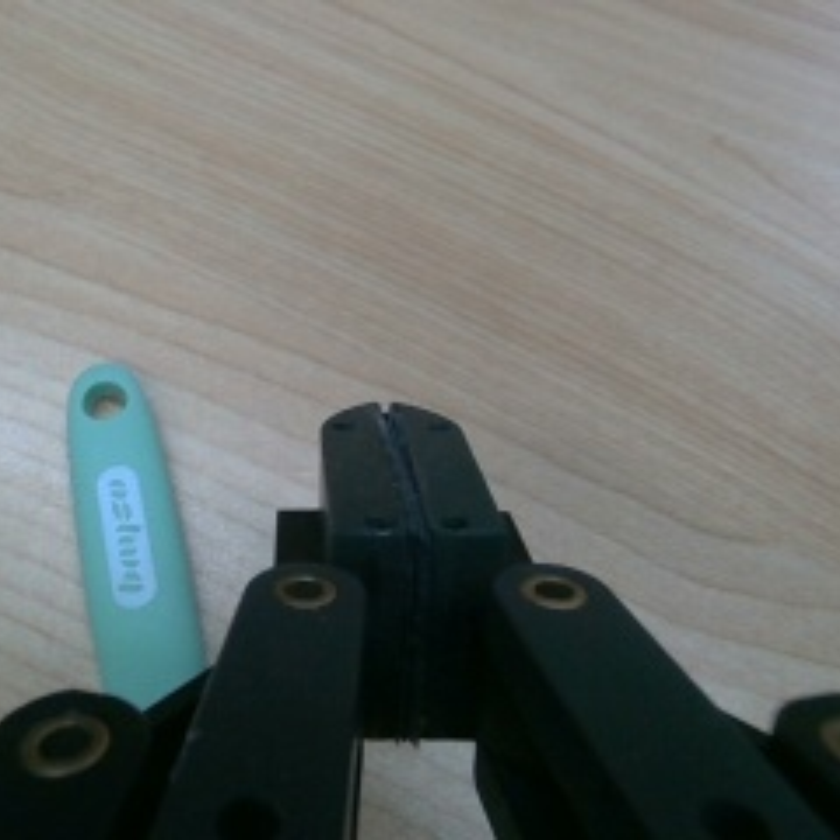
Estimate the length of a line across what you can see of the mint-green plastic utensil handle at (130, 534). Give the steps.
Real span ≈ 1.7 cm
Opposite edges: (78, 543), (178, 527)
Apparent span = √((178 - 78)² + (543 - 527)²) = 101 px
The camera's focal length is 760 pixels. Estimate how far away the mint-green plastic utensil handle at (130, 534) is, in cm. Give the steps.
Depth = focal length × real span / apparent span = 760 × 1.7 / 101 = 12.8 cm
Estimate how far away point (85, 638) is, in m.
0.129
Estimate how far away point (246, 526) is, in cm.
13.8
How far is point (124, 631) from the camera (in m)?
0.124
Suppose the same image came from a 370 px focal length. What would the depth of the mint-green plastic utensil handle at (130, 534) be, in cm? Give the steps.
Depth = focal length × real span / apparent span = 370 × 1.7 / 101 = 6.2 cm
